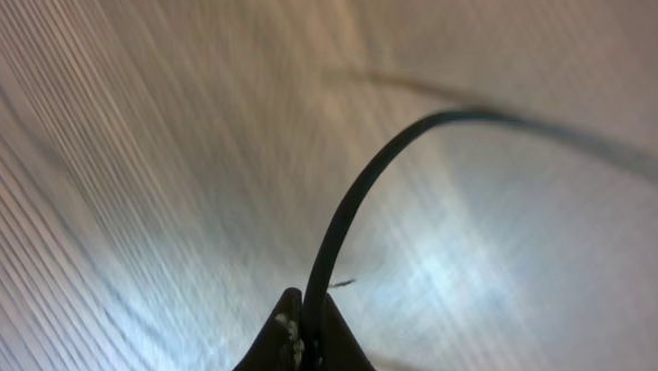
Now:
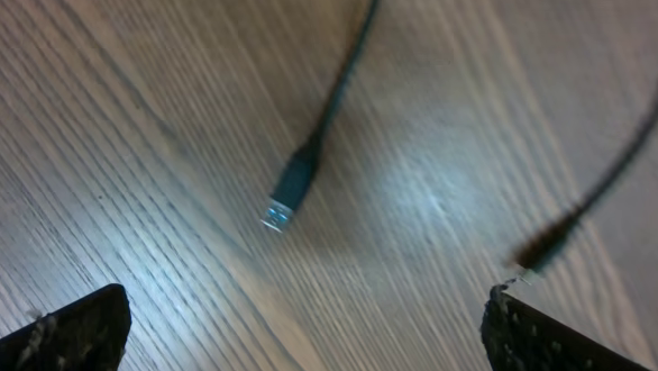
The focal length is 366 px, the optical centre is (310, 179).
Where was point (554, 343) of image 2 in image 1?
on the gripper
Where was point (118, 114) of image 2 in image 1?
out of view
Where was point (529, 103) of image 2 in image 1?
out of view
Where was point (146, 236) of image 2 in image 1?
out of view
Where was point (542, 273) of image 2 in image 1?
out of view
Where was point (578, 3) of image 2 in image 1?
out of view
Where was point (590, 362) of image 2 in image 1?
on the gripper
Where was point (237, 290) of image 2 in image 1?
out of view
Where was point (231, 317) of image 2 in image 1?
out of view
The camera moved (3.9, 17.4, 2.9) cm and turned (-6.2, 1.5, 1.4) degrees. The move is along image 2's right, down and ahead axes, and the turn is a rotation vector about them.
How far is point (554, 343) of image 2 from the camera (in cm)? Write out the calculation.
In image 1: it moves with the camera, so can't triangulate
Depth by eye ≈ 7.0 cm
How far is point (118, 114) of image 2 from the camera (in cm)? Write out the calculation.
In image 1: out of view, so can't triangulate
Depth by eye ≈ 17.6 cm
